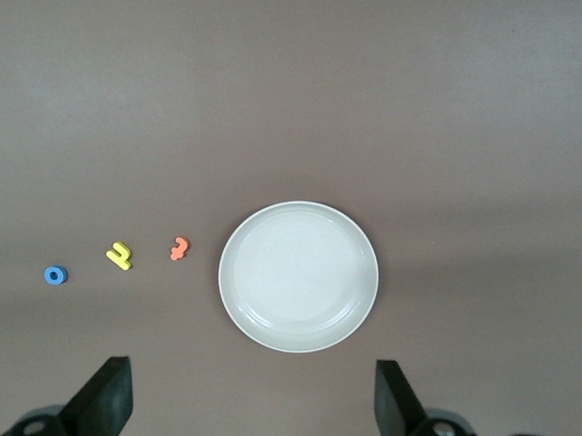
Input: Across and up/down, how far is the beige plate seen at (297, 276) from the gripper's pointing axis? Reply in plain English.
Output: To center the beige plate seen at (297, 276) on the tool axis, the gripper moves 0.031 meters right and 0.059 meters down.
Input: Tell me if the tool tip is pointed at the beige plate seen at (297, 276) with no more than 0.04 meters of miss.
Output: No.
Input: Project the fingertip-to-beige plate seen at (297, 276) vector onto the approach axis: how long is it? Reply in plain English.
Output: Moving straight along its axis, the tool tip reaches the level of the beige plate seen at (297, 276) after 0.367 meters.
